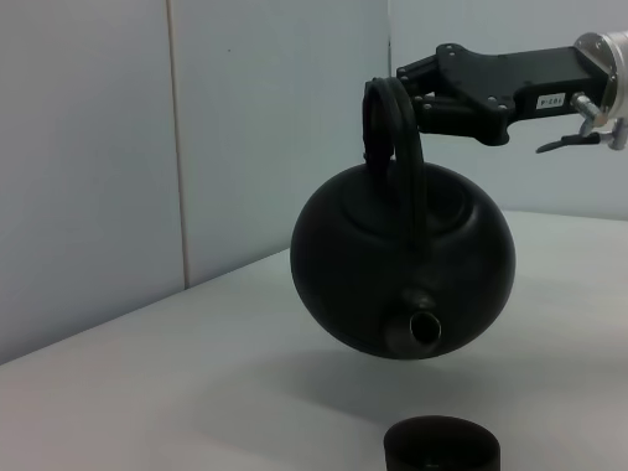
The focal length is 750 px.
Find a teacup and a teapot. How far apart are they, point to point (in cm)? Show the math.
Teacup: pixel (441, 448), depth: about 35.8 cm
Teapot: pixel (404, 262), depth: about 38.2 cm
Offset across the image: about 8.6 cm
Depth offset = 38.2 - 35.8 = 2.4 cm
Distance = sqrt(offset across the image^2 + depth offset^2) = sqrt(8.6^2 + 2.4^2) = 8.9 cm
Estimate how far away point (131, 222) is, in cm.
62.7
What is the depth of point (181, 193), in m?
0.67
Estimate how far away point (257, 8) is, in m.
0.73
